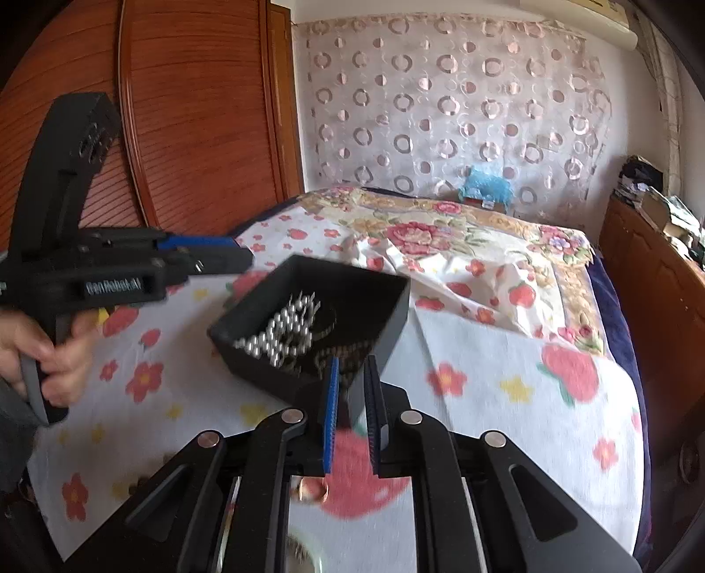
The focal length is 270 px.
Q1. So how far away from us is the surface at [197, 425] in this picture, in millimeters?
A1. approximately 182 mm

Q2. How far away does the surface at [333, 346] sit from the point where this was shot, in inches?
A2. approximately 9.4 in

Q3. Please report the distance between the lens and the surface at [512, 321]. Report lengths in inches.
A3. approximately 21.1 in

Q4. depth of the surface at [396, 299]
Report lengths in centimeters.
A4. approximately 23.5 cm

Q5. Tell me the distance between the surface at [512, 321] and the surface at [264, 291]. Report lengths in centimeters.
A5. approximately 53.5 cm

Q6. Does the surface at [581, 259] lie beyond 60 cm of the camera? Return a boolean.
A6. true

